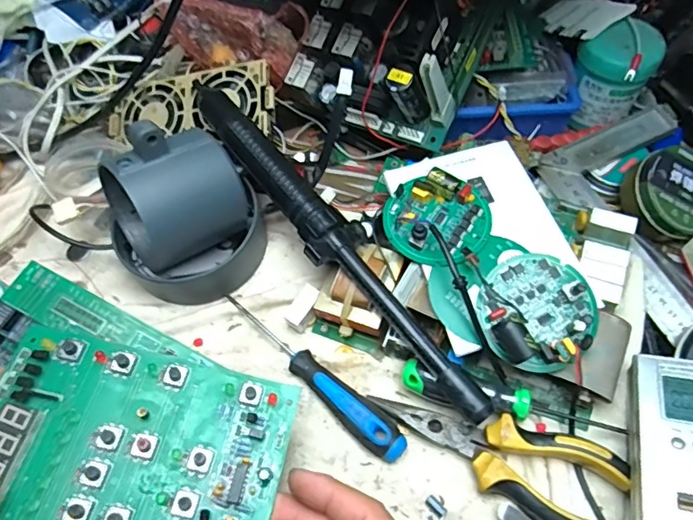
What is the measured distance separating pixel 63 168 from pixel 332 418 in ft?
0.973

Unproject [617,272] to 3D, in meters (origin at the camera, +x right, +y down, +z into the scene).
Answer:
(0.179, 0.008, 0.348)

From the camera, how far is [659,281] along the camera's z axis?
1.224 feet

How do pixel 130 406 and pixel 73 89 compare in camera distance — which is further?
pixel 73 89

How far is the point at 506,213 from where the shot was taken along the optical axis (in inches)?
14.42

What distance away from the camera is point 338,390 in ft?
1.114

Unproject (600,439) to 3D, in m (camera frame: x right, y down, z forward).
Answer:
(0.156, 0.110, 0.325)

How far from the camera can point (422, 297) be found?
0.347 meters

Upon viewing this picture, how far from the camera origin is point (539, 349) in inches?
12.32

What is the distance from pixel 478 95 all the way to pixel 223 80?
0.206 meters

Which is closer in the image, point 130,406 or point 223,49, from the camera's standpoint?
point 130,406

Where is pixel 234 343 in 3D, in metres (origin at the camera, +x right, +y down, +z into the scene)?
(-0.080, 0.060, 0.380)

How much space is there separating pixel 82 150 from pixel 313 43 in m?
0.204

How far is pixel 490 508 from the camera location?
1.007ft

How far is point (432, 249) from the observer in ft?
1.145

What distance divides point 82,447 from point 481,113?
1.166ft

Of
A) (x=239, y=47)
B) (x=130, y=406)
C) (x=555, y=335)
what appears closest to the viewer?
(x=130, y=406)

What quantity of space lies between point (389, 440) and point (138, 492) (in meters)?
0.142

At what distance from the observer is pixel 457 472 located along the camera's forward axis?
0.323 meters

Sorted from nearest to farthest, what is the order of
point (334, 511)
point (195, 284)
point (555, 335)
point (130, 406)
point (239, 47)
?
point (334, 511) < point (130, 406) < point (555, 335) < point (195, 284) < point (239, 47)

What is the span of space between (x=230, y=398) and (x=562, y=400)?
0.208 meters

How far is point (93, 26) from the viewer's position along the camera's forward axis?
46.3 centimetres

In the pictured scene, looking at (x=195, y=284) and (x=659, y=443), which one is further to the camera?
(x=195, y=284)
